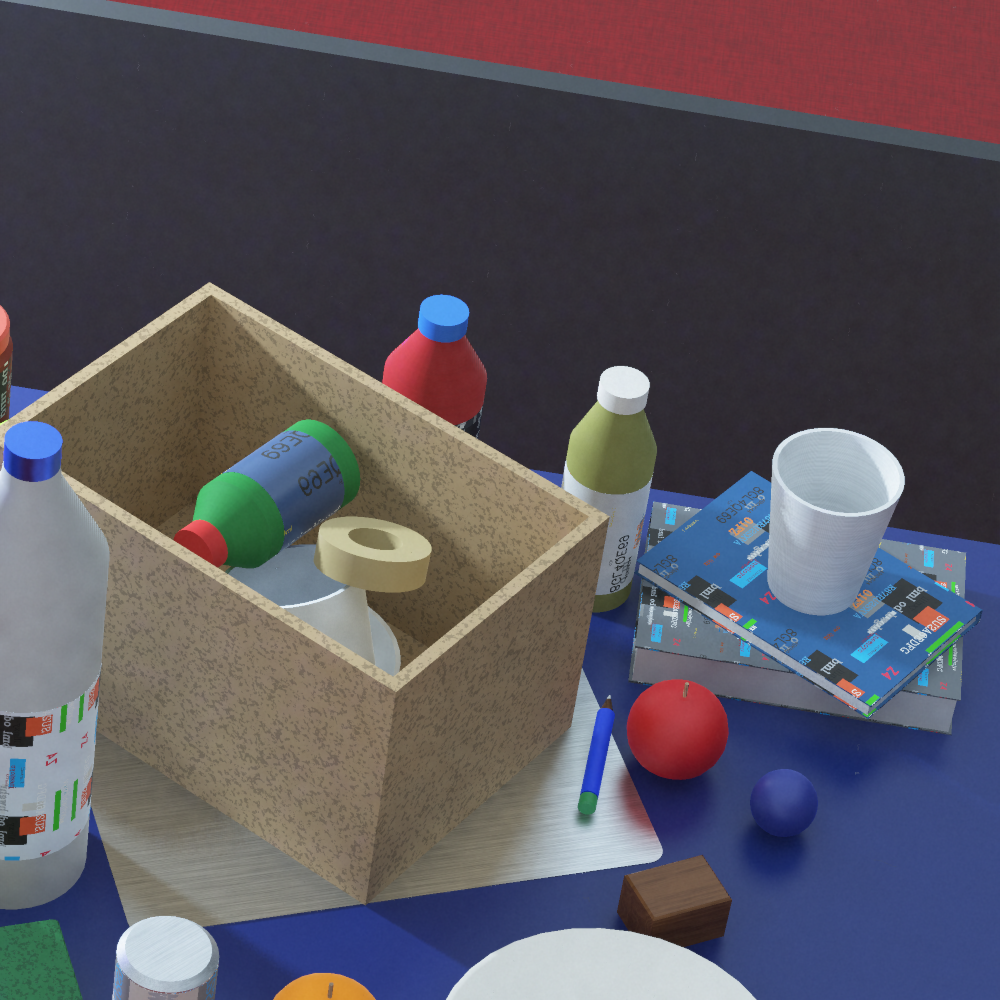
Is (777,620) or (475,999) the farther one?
(777,620)

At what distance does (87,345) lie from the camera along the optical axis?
2.97m

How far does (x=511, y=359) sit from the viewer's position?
2.94 meters

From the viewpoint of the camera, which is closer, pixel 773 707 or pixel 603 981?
pixel 603 981

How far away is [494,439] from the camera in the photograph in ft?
9.81

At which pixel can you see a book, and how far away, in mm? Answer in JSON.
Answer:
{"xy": [811, 647], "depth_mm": 2498}

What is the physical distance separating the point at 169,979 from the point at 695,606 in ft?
1.75

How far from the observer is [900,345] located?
289.6 cm

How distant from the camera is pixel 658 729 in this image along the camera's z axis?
2.42m

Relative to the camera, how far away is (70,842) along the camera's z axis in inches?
90.79

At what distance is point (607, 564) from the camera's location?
253.3cm

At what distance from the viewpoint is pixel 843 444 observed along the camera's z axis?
2.51 meters

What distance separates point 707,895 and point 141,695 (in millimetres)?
346

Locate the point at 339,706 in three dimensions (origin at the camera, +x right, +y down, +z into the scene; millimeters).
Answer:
(-89, 114, 2276)

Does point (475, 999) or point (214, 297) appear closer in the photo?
point (475, 999)

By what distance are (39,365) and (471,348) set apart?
56.3cm

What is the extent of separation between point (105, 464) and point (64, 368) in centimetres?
53.1

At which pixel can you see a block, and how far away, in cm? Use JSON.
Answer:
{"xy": [675, 902], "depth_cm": 233.6}

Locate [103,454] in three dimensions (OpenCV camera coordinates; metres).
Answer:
(-0.237, -0.027, 2.463)
